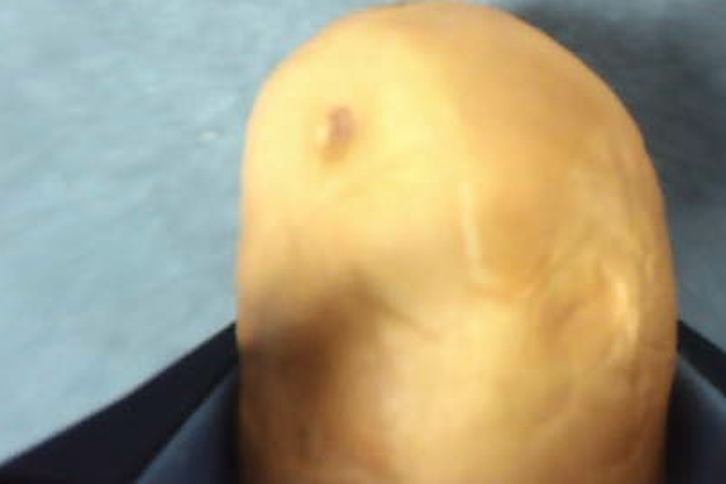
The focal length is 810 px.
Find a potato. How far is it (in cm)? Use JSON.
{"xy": [459, 285], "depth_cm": 8.0}
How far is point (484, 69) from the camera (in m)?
0.090
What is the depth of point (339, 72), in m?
0.094
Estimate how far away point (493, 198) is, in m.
0.082
